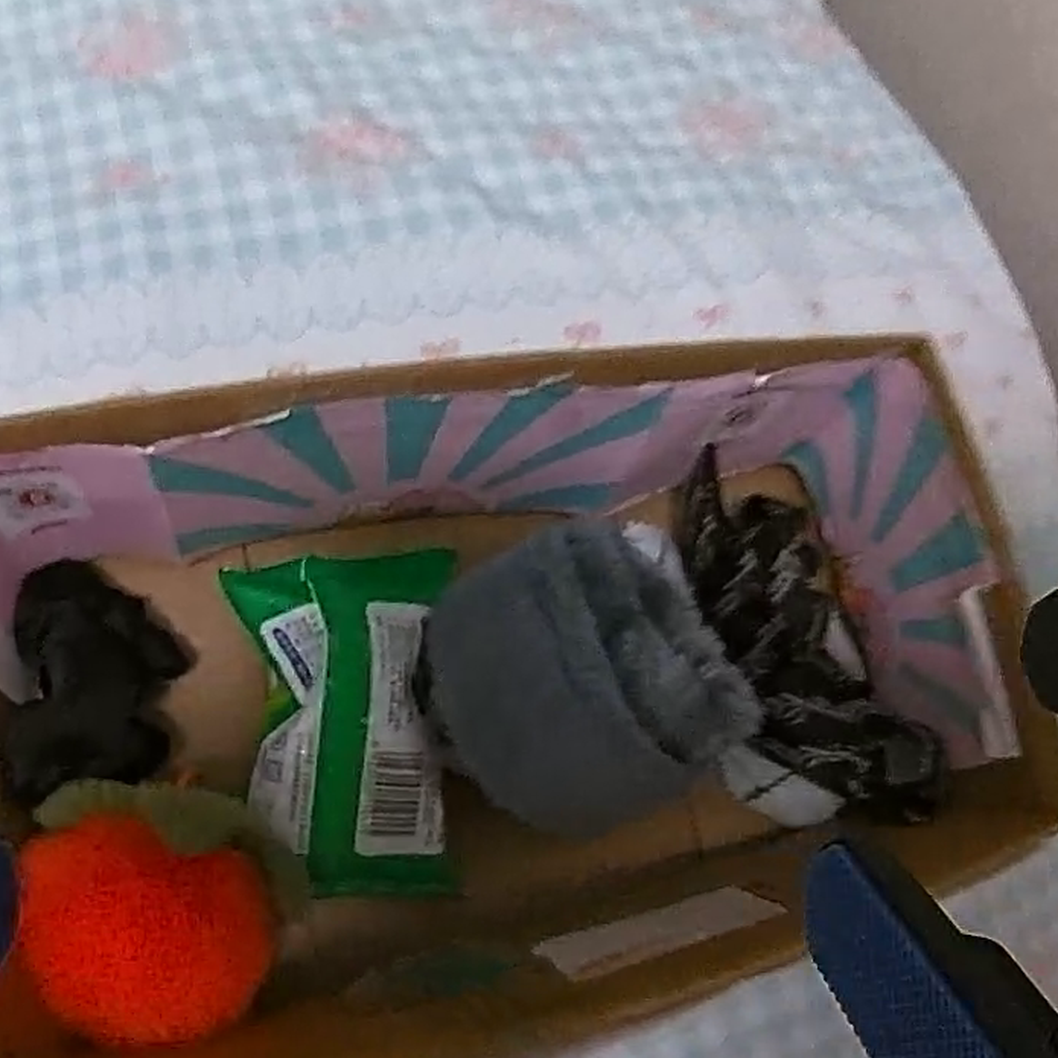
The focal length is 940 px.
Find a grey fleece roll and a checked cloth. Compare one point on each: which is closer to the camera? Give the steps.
Grey fleece roll: at (582, 687), depth ≈ 25.7 cm
Checked cloth: at (186, 139), depth ≈ 41.6 cm
Comparison: 25.7 < 41.6
Closer: grey fleece roll
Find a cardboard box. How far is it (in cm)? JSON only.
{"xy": [1016, 839], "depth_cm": 23.5}
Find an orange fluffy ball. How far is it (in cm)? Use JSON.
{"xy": [140, 930], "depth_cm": 23.1}
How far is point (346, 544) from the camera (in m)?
0.322
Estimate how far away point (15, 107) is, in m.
0.401
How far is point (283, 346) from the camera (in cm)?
39.4
